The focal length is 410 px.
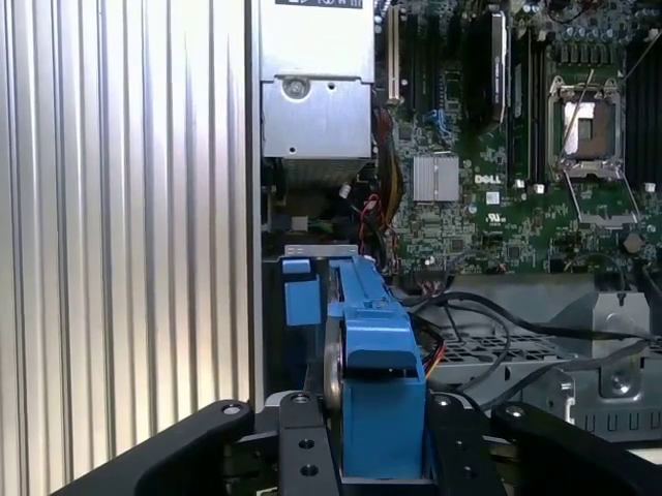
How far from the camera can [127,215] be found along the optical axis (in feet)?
1.272

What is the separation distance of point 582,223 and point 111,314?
1.549ft

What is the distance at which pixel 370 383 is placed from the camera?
0.109 m

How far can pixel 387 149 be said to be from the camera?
318mm

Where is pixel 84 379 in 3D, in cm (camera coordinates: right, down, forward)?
(-24.0, 12.3, 39.2)

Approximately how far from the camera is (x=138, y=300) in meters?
0.392

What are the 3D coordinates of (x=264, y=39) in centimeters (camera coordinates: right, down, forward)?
(-3.8, -12.1, 23.0)

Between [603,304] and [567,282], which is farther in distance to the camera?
[567,282]

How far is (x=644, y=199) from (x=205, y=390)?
0.479 m

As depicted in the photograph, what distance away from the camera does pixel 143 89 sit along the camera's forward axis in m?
0.384

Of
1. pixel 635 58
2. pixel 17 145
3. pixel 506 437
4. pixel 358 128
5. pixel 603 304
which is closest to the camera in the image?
pixel 506 437

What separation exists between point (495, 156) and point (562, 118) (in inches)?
3.06

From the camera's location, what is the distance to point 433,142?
387 mm

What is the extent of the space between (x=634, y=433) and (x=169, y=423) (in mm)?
414

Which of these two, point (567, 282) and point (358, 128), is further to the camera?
point (567, 282)

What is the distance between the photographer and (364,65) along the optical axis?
0.237 meters

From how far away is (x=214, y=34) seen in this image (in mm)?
390

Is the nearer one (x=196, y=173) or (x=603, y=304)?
(x=603, y=304)

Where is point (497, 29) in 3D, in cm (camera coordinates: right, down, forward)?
(13.1, -17.8, 32.1)

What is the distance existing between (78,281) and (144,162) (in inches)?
5.12

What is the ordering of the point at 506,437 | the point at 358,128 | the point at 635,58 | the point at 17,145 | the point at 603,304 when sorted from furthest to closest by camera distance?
the point at 635,58, the point at 17,145, the point at 603,304, the point at 358,128, the point at 506,437

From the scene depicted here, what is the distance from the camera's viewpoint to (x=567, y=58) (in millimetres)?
390

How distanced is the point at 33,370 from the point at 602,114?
609 millimetres
